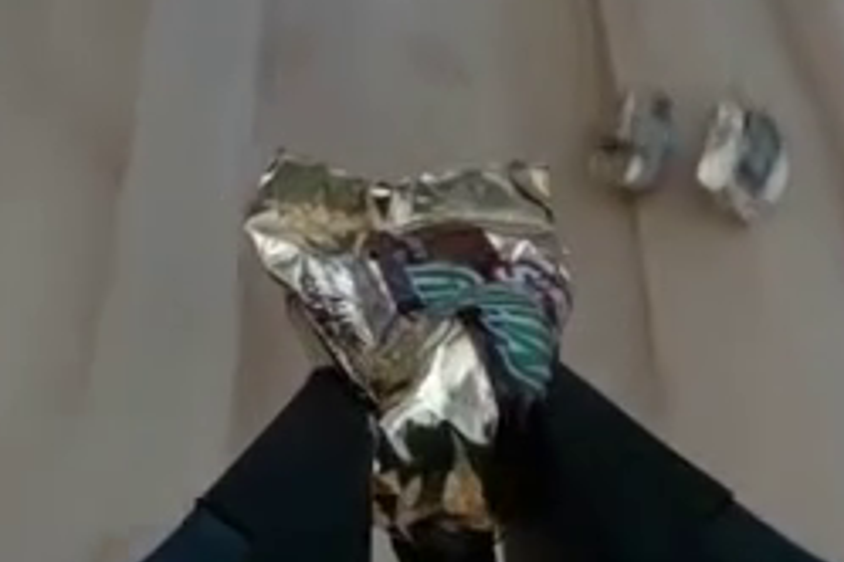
1. For a loop over y counting up from 0 in top-left-origin pixel coordinates, which is reached first, the gold wrapper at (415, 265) or the gold foil candy at (747, 147)?
[1] the gold wrapper
[2] the gold foil candy
2
2. If the camera focused exactly on the gold foil candy at (747, 147), would the gold wrapper be blurred because it lies behind the focus or in front of the focus?
[1] behind the focus
[2] in front of the focus
2
3. If the gold wrapper shifted slightly left in the frame, would the horizontal distance between the gold wrapper and the gold foil candy at (747, 147) shrink?
[1] yes
[2] no
2
4. If the gold foil candy at (747, 147) were packed so it is in the same image column as the gold wrapper, would that mean pushing it right?
[1] no
[2] yes
1
5. Suppose scene points in front of the lens get negative z values. Which object's z is the maximum of the two, the gold foil candy at (747, 147) or the gold wrapper?
[1] the gold foil candy
[2] the gold wrapper
2
